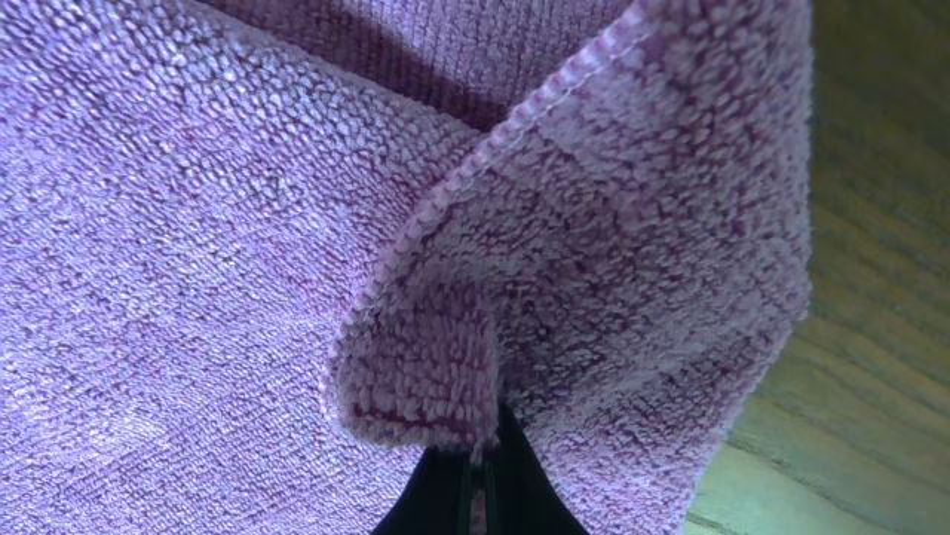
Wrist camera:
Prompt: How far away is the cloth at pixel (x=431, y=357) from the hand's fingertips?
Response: 22 millimeters.

